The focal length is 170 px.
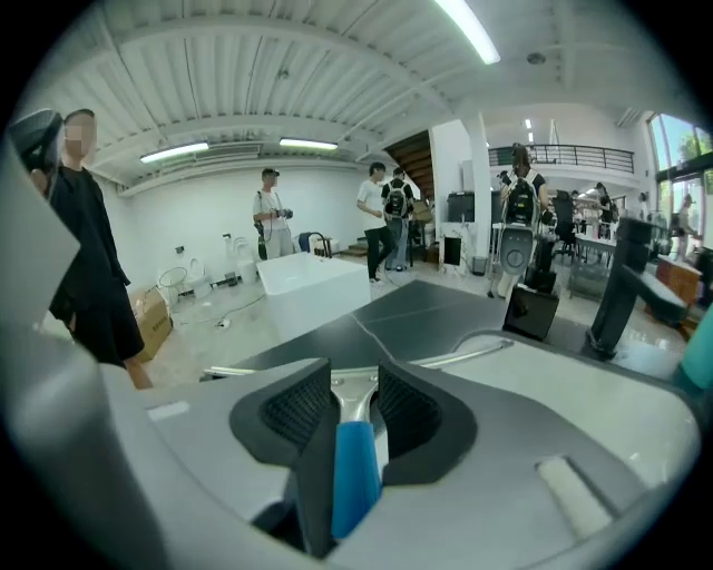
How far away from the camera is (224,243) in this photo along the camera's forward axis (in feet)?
11.22

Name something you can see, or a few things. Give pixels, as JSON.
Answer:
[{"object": "blue handle", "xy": [354, 480]}]

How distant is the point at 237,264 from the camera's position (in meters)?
3.34

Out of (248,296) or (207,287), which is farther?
(207,287)

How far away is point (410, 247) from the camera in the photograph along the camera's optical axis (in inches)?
119.85

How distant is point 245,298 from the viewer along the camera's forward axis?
266.9 centimetres

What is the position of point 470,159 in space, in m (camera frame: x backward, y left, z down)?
(-2.834, -2.531, -2.736)

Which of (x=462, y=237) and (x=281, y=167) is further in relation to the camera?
(x=281, y=167)

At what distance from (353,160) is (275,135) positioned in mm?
2390

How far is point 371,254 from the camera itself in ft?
8.08

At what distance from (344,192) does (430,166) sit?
245.0 cm

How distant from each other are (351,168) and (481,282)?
177.66 inches

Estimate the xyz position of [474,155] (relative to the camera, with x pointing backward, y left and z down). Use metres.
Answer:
(-1.926, -1.814, -1.974)

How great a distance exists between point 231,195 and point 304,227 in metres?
2.03

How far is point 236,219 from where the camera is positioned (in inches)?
134.96

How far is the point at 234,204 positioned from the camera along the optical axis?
10.819 feet

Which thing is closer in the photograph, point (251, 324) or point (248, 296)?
point (251, 324)

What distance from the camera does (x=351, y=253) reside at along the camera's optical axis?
4.61 m
